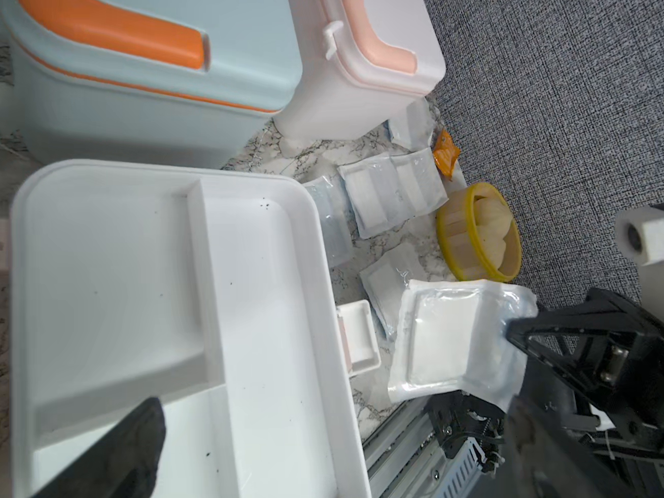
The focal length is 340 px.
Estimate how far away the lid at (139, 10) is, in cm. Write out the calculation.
Physical size ≈ 14.9 cm
Edges: (1, 10), (289, 10)
Size in the image = 289 - 1 = 288 px
Depth = focal length · physical size / size in the image = 340 · 14.9 / 288 = 17.6 cm
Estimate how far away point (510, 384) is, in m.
0.271
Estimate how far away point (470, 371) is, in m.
0.281
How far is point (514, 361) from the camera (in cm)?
26.8
